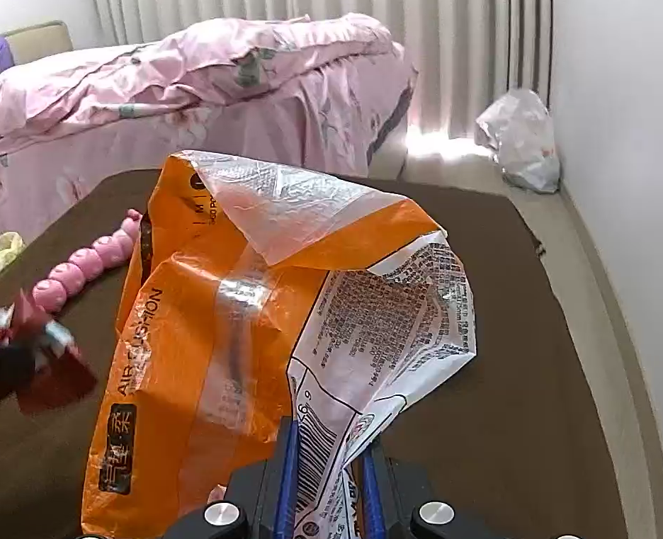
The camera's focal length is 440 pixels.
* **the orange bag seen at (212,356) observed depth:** 5.0 in
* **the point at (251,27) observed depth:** 22.3 in
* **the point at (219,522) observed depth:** 2.6 in
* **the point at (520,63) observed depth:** 76.1 in
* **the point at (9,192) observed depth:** 33.1 in
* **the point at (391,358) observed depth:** 4.7 in
